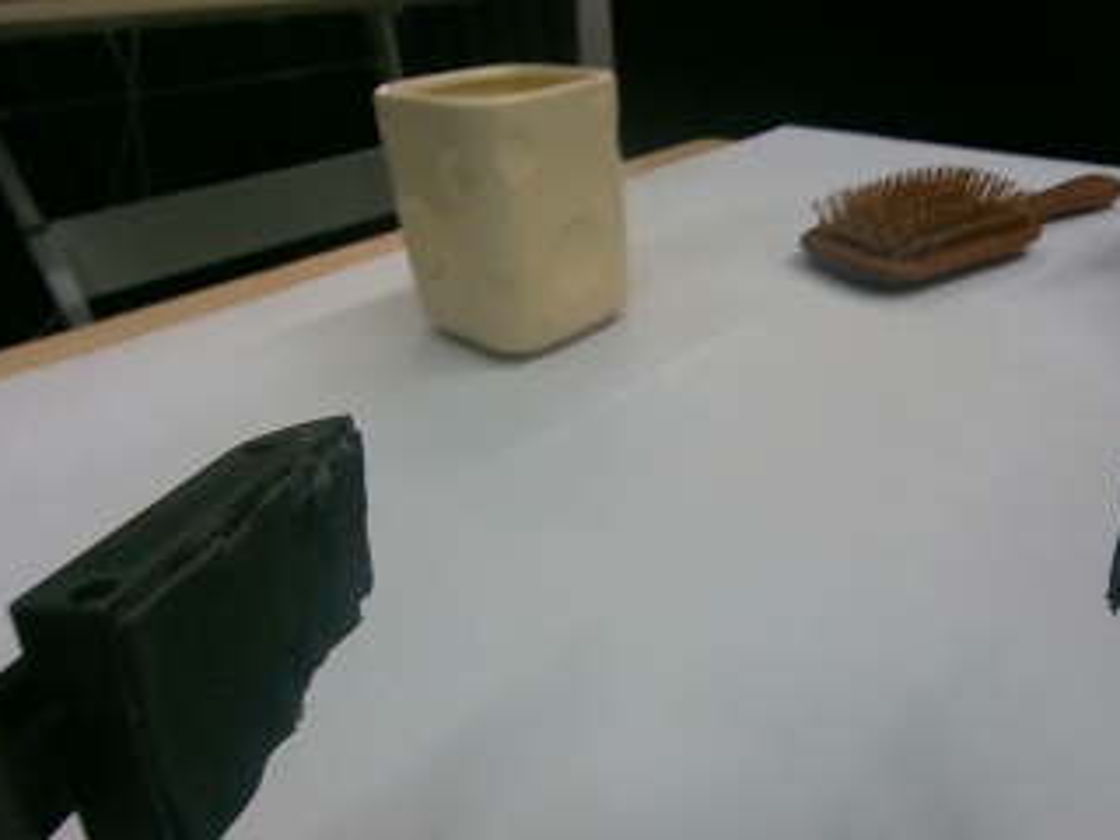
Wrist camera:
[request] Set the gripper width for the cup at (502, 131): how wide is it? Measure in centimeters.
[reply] 9.6 centimeters.
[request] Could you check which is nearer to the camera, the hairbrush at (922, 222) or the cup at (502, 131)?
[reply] The cup.
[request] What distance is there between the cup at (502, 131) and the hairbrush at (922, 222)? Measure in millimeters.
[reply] 225 millimeters.
